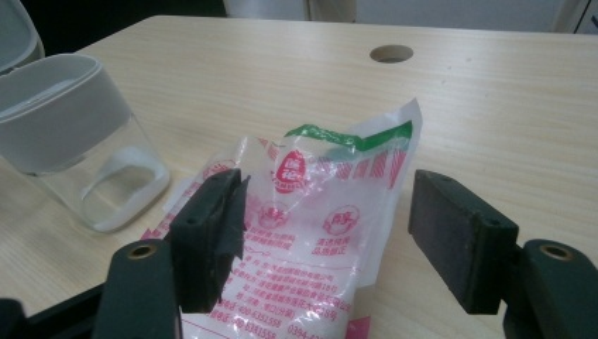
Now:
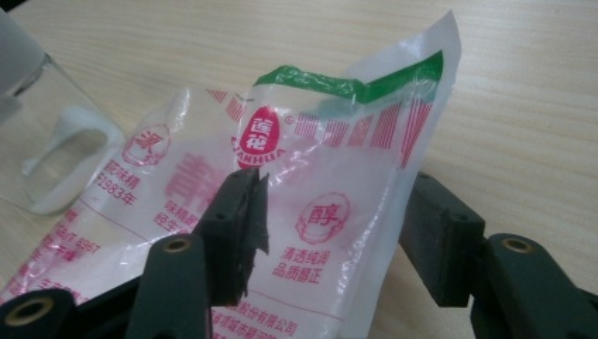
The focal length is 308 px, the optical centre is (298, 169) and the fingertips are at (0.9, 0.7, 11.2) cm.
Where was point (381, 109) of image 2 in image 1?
[374, 155]
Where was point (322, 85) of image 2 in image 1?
[333, 138]
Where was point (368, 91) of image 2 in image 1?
[364, 143]
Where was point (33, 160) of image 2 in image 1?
[88, 188]
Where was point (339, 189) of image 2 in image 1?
[350, 203]
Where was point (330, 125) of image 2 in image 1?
[340, 164]
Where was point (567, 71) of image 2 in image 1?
[495, 135]
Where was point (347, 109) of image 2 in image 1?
[351, 154]
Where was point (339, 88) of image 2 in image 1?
[345, 140]
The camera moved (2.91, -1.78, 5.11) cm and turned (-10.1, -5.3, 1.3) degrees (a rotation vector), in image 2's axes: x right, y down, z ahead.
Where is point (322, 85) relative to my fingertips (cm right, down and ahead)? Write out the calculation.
Match in image 1: (333, 138)
Lens distortion: small
With the camera's turn undone = (333, 138) rotated by (10.1, 5.3, -1.3) degrees = (363, 79)
Parallax in x = 363 − 322 = 41 px
Pixels from centre = 363 − 298 = 65 px
Depth = (focal length × move right − pixels from centre × move ahead) / parallax = (308 × 2.91 − 65 × 5.11) / 41 = (896.28 − 332.15) / 41 = 564.13 / 41 = 13.8 cm
Right of the camera = (x − centre x) × depth / focal length = (322 − 298) × 13.8 / 308 = 1.1 cm
Down from the camera = (y − centre y) × depth / focal length = (85 − 169) × 13.8 / 308 = -3.8 cm
Offset = (right, down, depth) − fingertips = (1.1, -3.8, 13.8) − (0.9, 0.7, 11.2) = (0.2, -4.5, 2.6) cm
Between the fingers? no
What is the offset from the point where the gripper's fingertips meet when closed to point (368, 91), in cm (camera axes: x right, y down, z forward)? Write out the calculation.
Match in image 1: (364, 143)
Lens distortion: small
With the camera's turn undone = (364, 143) rotated by (10.1, 5.3, -1.3) degrees = (396, 84)
Parallax in x = 396 − 368 = 28 px
Pixels from centre = 396 − 298 = 98 px
Depth = (focal length × move right − pixels from centre × move ahead) / parallax = (308 × 2.91 − 98 × 5.11) / 28 = (896.28 − 500.78) / 28 = 395.5 / 28 = 14.1 cm
Right of the camera = (x − centre x) × depth / focal length = (368 − 298) × 14.1 / 308 = 3.2 cm
Down from the camera = (y − centre y) × depth / focal length = (91 − 169) × 14.1 / 308 = -3.6 cm
Offset = (right, down, depth) − fingertips = (3.2, -3.6, 14.1) − (0.9, 0.7, 11.2) = (2.3, -4.3, 2.9) cm
Between the fingers? no
